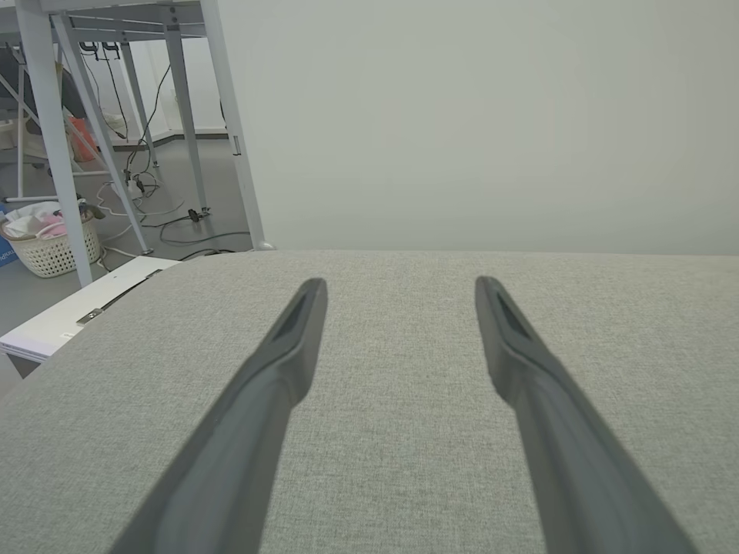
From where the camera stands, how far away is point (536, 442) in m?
0.067

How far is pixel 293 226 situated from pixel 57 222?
1.000 m

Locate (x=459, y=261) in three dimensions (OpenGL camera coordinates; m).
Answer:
(0.107, 0.020, -0.439)

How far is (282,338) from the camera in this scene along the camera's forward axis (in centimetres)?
8.3

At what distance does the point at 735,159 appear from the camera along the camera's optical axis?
535mm

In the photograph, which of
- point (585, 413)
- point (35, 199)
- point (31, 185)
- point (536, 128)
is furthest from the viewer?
point (31, 185)

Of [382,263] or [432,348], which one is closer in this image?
[432,348]

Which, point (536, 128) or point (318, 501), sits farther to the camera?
point (536, 128)

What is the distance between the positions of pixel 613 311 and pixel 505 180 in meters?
0.355

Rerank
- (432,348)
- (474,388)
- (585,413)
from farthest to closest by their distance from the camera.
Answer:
(432,348) → (474,388) → (585,413)

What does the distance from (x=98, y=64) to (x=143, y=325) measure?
2.480m

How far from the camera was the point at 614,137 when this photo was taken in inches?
21.81

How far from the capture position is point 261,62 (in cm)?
59.3

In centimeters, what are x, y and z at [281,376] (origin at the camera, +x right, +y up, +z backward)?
(-1.8, -2.0, -7.6)

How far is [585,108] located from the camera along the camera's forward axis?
0.539 m

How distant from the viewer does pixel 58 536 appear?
0.677 feet

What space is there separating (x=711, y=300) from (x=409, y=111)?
465mm

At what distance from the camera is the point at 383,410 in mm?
257

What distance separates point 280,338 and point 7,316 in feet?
4.972

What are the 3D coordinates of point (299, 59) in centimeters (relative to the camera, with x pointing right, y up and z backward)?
(-11.1, 34.4, -57.9)

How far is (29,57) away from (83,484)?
3.303 ft

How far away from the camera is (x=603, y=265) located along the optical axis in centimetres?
41.2

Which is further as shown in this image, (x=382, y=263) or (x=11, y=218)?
(x=11, y=218)
